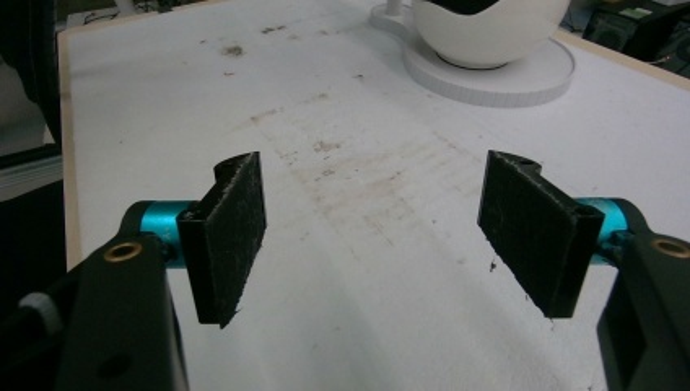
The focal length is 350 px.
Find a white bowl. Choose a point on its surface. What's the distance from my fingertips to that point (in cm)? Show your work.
Where the fingertips would meet: at (372, 222), depth ~ 11.2 cm
White bowl: at (482, 39), depth ~ 29.5 cm
Ahead = object depth - fingertip depth = 29.5 - 11.2 = 18.3 cm
Right of the fingertips ~ 10.8 cm
Down from the fingertips ~ -14.0 cm
Total distance = sqrt(ahead**2 + right**2 + down**2) = sqrt(18.3**2 + 10.8**2 + (-14.0)**2) = 25.4 cm
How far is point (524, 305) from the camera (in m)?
0.185
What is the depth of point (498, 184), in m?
0.108
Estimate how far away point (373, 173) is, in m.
0.257
